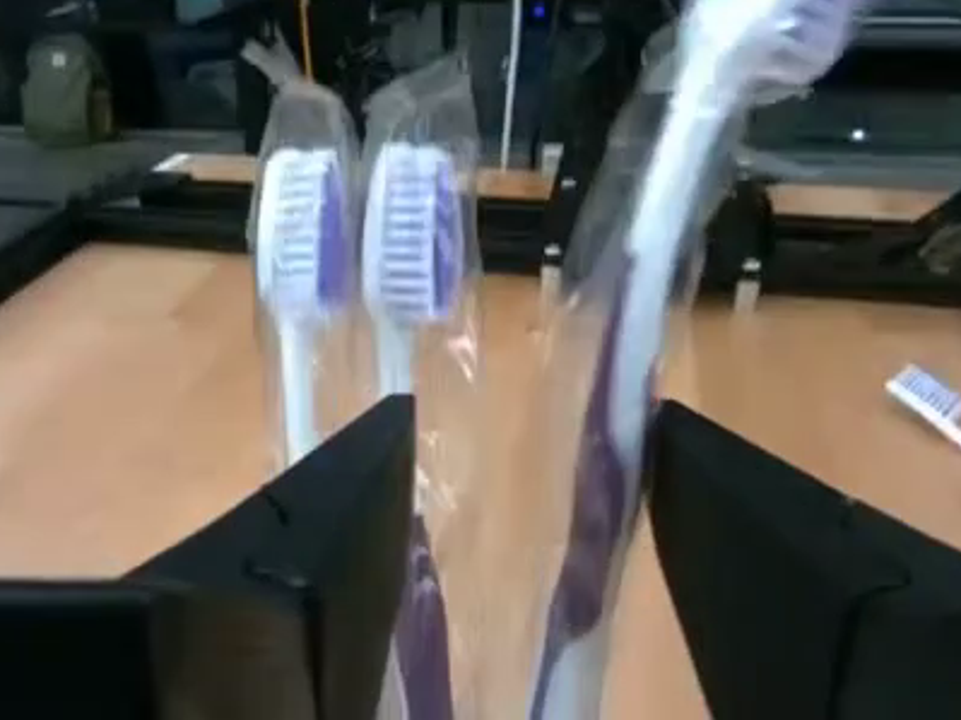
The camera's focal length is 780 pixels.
Query: Relative to the gripper, how far over to the left or right is the purple-handled toothbrush seen at column 417, row 278?
Result: 1.6 centimetres to the left
Query: Find the gripper-frame vertical offset from the pointing axis to the purple-handled toothbrush seen at column 417, row 278.
Result: 1.4 centimetres up
Query: What's the forward offset of the purple-handled toothbrush seen at column 417, row 278 from the fingertips along the tool axis?
Result: roughly 2.5 centimetres
